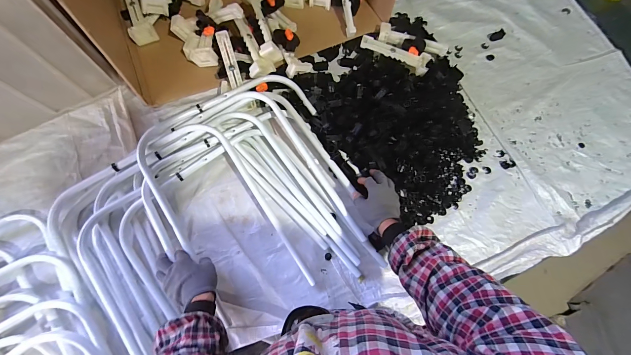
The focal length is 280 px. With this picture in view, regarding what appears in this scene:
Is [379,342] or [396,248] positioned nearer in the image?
[379,342]

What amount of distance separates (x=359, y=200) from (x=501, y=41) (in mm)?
724

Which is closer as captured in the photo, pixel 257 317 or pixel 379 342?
pixel 379 342

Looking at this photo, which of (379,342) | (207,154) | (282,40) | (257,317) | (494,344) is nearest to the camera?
(379,342)

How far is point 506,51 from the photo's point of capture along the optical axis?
0.84 m

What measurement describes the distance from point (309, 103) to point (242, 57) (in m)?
0.23

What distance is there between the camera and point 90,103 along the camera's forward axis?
0.71 m

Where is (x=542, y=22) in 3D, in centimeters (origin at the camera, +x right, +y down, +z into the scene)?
(74.6, -50.6, 90.6)

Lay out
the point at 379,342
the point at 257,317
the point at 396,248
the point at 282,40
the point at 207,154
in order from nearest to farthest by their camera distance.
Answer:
1. the point at 379,342
2. the point at 396,248
3. the point at 257,317
4. the point at 207,154
5. the point at 282,40

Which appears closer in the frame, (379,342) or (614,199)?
(379,342)

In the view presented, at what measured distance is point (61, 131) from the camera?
69.7 centimetres

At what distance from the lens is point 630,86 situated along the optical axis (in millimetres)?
824

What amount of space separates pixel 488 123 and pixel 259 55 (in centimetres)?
64.2

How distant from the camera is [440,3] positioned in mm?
869

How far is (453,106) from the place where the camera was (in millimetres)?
735

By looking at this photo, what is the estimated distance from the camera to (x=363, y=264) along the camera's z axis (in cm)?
62.4

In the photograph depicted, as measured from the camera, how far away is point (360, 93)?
72.8 cm

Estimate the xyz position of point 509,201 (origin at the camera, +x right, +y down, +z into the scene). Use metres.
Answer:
(0.489, 0.062, 0.696)

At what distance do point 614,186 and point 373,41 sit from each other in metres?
0.74

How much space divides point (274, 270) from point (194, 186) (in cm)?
28.1

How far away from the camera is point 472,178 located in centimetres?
70.9

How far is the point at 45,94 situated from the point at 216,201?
0.48m

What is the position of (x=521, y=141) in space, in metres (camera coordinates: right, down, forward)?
(0.557, -0.098, 0.748)
